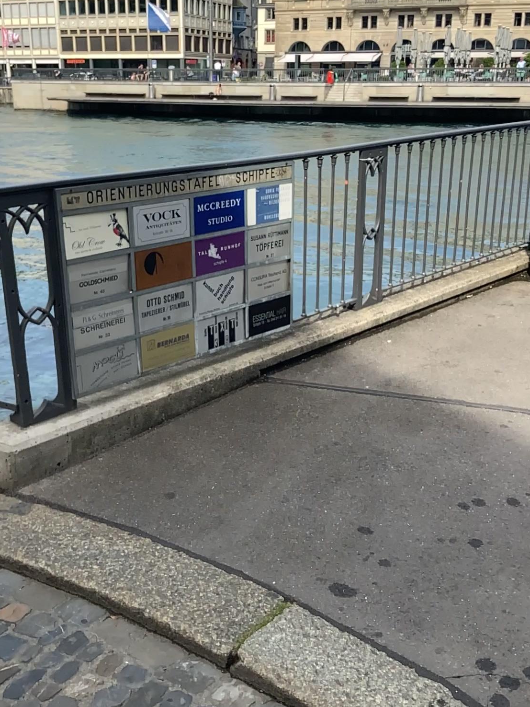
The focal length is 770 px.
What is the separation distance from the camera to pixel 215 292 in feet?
12.5

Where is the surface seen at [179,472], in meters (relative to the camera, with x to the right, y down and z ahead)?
(-0.35, 0.49, 3.17)

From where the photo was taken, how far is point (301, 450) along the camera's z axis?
3.32 metres

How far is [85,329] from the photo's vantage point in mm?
3334

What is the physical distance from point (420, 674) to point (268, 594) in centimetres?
53

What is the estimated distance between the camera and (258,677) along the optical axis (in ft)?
7.18

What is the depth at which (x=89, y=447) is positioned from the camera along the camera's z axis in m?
3.36

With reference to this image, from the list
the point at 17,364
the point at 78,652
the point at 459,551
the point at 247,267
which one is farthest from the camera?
the point at 247,267

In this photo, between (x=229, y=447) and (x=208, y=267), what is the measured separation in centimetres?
92

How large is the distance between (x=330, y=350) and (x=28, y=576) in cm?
225

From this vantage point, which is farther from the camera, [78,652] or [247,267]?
[247,267]

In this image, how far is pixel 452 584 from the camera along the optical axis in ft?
8.22

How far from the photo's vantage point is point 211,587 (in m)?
2.52

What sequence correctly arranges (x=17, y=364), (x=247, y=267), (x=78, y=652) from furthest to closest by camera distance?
(x=247, y=267)
(x=17, y=364)
(x=78, y=652)

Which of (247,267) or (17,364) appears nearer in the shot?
(17,364)

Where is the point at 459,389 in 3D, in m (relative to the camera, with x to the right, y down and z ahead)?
(0.96, 0.18, 3.85)

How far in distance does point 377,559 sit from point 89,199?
1816 mm

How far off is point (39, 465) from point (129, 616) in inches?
39.4

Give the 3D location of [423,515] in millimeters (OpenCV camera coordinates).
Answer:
(579, 592, 2864)

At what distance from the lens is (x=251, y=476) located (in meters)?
3.14

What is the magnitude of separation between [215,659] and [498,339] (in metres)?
2.85

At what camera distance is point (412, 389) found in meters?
3.87
